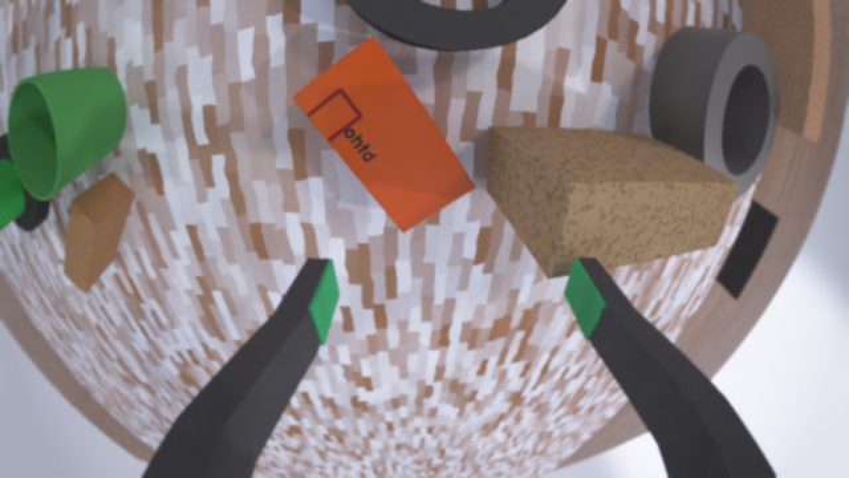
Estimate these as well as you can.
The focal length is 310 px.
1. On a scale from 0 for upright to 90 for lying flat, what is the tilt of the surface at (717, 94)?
88°
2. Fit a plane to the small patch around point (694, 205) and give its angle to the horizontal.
0°
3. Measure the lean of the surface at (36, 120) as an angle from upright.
4°
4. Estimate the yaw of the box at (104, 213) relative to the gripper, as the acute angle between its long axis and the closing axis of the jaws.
40°
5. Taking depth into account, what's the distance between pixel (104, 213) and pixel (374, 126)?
17 centimetres
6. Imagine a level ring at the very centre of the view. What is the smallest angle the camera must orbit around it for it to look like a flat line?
57°
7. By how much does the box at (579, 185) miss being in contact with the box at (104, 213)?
22 centimetres
